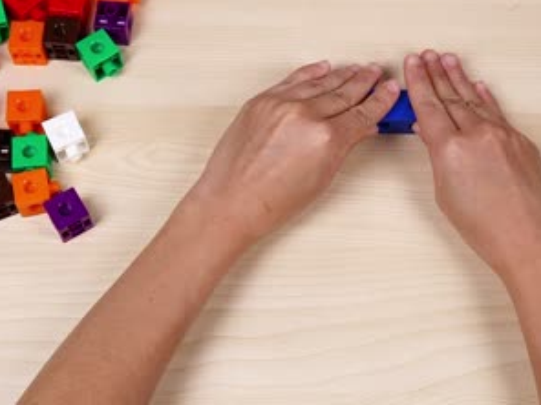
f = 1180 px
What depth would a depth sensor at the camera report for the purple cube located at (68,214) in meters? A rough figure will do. Around 0.52 m
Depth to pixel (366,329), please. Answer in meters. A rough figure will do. Around 0.50 m
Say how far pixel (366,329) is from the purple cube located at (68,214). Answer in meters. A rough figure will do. Around 0.14 m
